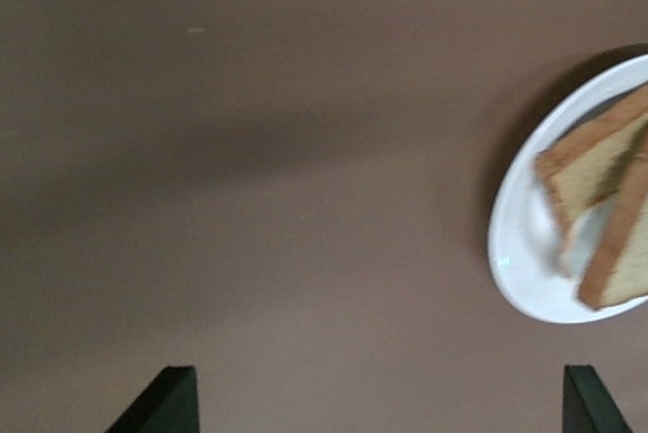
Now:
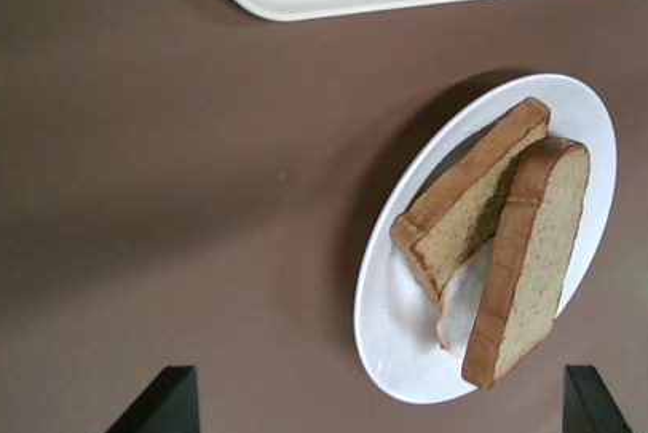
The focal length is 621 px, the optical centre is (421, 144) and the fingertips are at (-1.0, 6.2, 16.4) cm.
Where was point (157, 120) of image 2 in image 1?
[364, 49]
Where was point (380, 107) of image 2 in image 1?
[538, 62]
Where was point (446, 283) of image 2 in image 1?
[574, 219]
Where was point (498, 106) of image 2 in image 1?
[642, 73]
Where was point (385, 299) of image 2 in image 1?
[521, 222]
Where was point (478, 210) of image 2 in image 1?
[610, 160]
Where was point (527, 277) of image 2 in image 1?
[644, 224]
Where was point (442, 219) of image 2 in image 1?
[576, 161]
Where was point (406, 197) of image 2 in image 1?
[548, 138]
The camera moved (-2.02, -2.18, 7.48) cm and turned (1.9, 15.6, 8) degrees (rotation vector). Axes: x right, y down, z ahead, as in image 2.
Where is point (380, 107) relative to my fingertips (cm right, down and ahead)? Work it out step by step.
Match in image 1: (538, 62)
Lens distortion: small
Without the rotation = (538, 62) rotated by (-1.9, -15.6, -8) degrees = (357, 80)
Disparity in y = 80 - 107 = -27 px
Pixels from centre = 80 - 144 = -64 px
Depth = (focal length * move down - pixels from centre * move ahead) / disparity = (621 * (-2.18) - (-64) * 7.48) / (-27) = (-1353.78 - (-478.72)) / (-27) = -875.06 / (-27) = 32.4 cm
Right of the camera = (x - centre x) * depth / focal length = (380 - 421) * 32.4 / 621 = -2.1 cm
Down from the camera = (y - centre y) * depth / focal length = (107 - 144) * 32.4 / 621 = -1.9 cm
Offset = (right, down, depth) - fingertips = (-2.1, -1.9, 32.4) - (-1.0, 6.2, 16.4) = (-1.1, -8.1, 16.0) cm
Between the fingers? no
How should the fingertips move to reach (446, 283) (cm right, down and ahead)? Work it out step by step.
Match in image 1: (574, 219)
Lens distortion: small
Without the rotation = (574, 219) rotated by (-1.9, -15.6, -8) degrees = (413, 228)
Disparity in y = 228 - 283 = -55 px
Pixels from centre = 228 - 144 = 84 px
Depth = (focal length * move down - pixels from centre * move ahead) / disparity = (621 * (-2.18) - 84 * 7.48) / (-55) = (-1353.78 - 628.32) / (-55) = -1982.1 / (-55) = 36.0 cm
Right of the camera = (x - centre x) * depth / focal length = (446 - 421) * 36.0 / 621 = 1.4 cm
Down from the camera = (y - centre y) * depth / focal length = (283 - 144) * 36.0 / 621 = 8.1 cm
Offset = (right, down, depth) - fingertips = (1.4, 8.1, 36.0) - (-1.0, 6.2, 16.4) = (2.4, 1.9, 19.6) cm
Between the fingers? no
